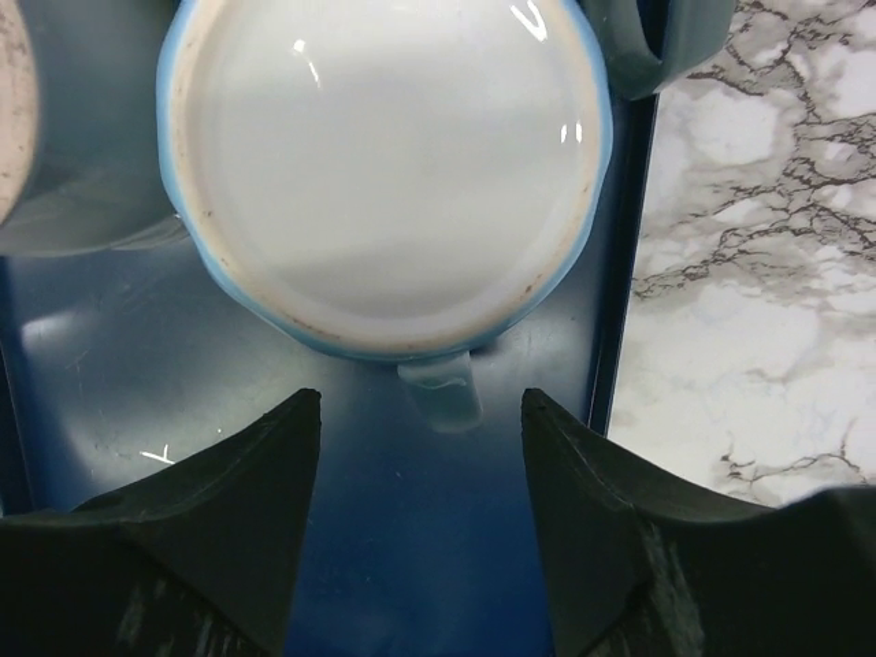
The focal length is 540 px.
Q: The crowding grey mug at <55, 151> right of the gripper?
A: No
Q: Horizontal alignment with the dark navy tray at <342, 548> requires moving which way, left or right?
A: Left, I think.
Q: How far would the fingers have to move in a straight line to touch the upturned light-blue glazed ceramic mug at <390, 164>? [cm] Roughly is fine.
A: approx 8 centimetres
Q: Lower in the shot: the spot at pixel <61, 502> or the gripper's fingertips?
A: The spot at pixel <61, 502> is lower in the shot.
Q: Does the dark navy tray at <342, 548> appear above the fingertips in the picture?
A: No.
